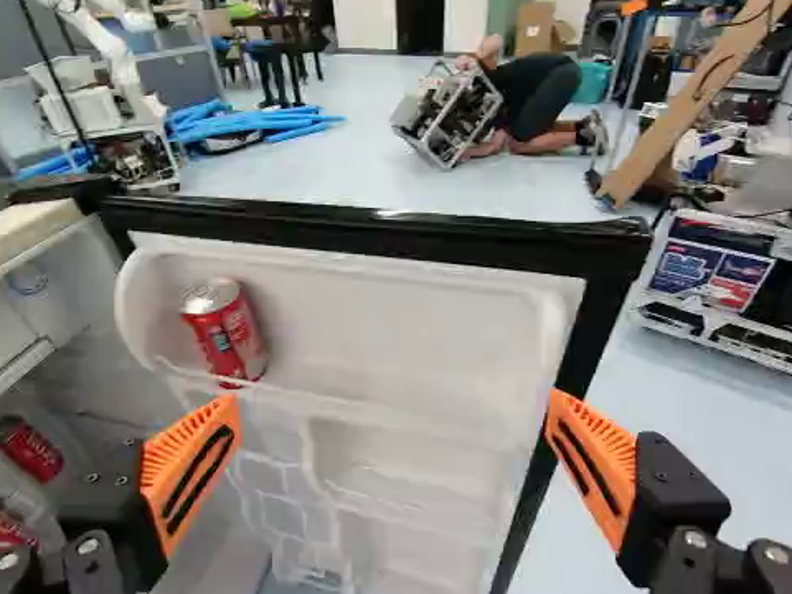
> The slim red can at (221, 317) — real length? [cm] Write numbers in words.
eleven centimetres
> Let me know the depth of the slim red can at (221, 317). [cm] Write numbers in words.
thirty-five centimetres
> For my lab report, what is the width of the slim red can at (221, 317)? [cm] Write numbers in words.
five centimetres
